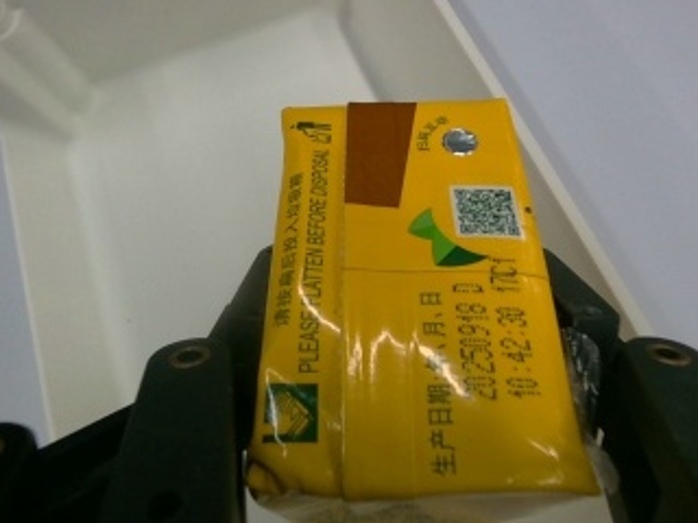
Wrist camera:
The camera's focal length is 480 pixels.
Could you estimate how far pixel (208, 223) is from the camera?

24.5 centimeters

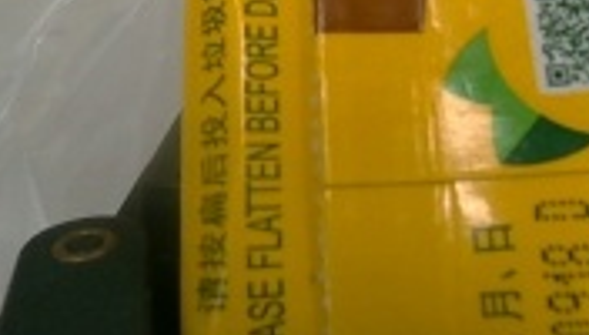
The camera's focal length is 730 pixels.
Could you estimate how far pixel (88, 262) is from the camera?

7.6 centimeters

